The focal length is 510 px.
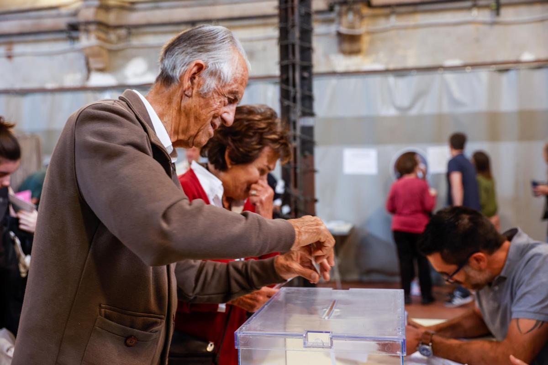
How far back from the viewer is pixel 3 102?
6570 mm

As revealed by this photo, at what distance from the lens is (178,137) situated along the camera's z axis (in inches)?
49.0

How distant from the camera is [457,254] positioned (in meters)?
2.04

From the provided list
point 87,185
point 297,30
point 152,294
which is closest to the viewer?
point 87,185

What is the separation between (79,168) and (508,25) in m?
6.40

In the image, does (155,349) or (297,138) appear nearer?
(155,349)

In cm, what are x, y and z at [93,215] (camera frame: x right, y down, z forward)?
(-36, 6, 102)

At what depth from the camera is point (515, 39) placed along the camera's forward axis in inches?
242

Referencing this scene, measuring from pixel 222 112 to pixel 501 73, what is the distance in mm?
5252

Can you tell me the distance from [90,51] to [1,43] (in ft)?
5.54

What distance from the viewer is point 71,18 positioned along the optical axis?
23.5 ft

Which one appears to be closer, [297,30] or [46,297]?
[46,297]

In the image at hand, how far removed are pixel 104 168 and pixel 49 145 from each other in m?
6.23

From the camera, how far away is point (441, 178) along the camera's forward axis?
588 cm

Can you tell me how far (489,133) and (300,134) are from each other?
399cm

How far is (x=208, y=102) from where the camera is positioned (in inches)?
47.6

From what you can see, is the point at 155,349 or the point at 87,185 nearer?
the point at 87,185

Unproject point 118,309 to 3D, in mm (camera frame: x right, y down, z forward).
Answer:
(-324, 263, 1064)

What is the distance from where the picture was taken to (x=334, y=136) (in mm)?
6066

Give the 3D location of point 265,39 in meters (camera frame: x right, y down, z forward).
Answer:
(-0.11, -1.89, 6.75)

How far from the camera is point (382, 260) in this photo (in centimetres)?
607

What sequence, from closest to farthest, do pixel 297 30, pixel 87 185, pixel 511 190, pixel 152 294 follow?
pixel 87 185 < pixel 152 294 < pixel 297 30 < pixel 511 190

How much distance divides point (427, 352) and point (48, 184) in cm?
156
